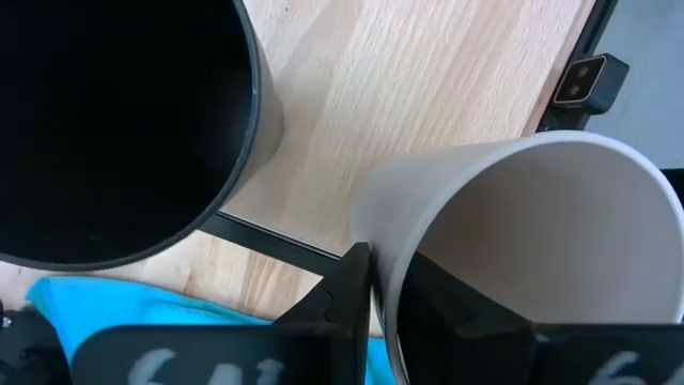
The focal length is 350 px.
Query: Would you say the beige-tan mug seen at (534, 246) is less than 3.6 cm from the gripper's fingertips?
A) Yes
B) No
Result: B)
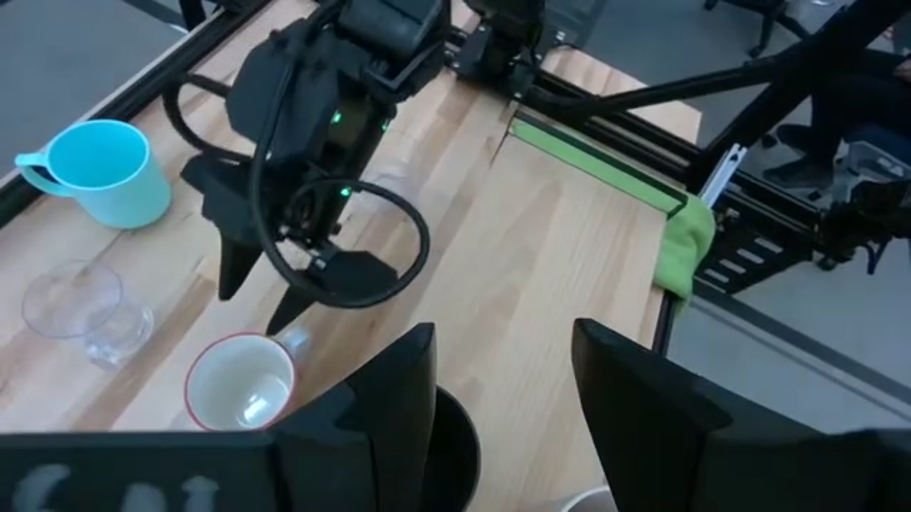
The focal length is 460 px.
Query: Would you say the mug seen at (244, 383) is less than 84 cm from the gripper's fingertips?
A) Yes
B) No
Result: A)
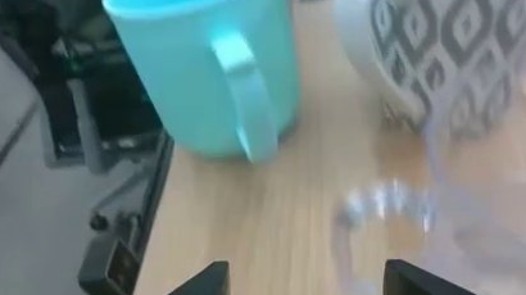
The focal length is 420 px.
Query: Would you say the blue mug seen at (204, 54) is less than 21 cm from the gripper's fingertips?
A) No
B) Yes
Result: B)
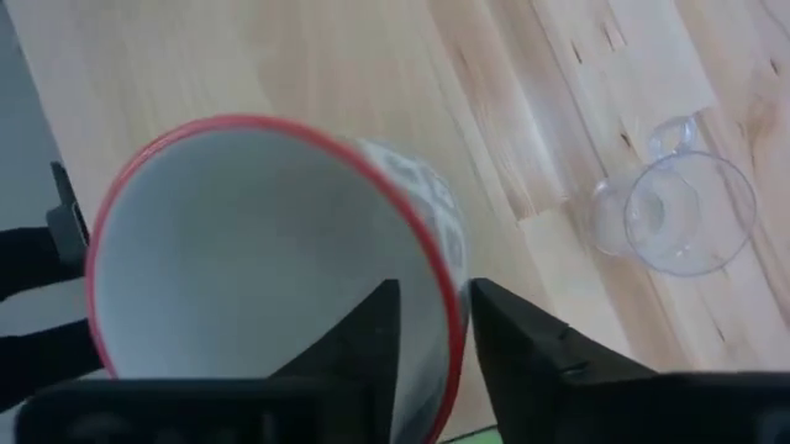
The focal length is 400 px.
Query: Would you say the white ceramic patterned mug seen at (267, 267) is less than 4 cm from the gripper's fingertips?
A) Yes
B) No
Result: B)
